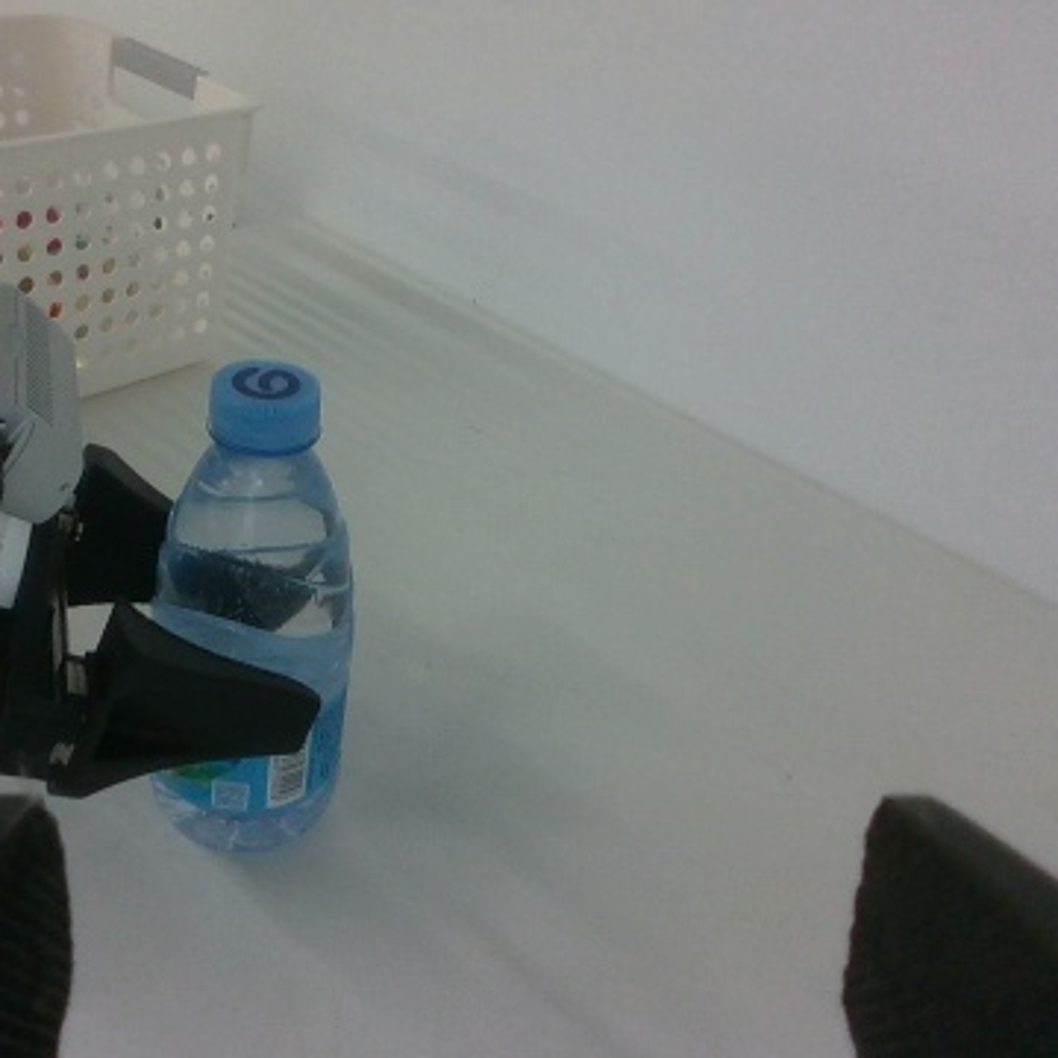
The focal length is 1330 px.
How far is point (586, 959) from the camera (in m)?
0.425
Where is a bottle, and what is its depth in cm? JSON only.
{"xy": [254, 601], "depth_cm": 37.3}
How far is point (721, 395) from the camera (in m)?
0.742
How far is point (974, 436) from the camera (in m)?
0.644
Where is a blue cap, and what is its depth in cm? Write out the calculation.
Position in the image: (265, 395)
Edge pixels: (210, 407), (318, 407)
Apparent size = 318 - 210 = 108 px
True size: about 2.9 cm
Distance = focal length * true size / apparent size = 1330 * 2.9 / 108 = 35.7 cm
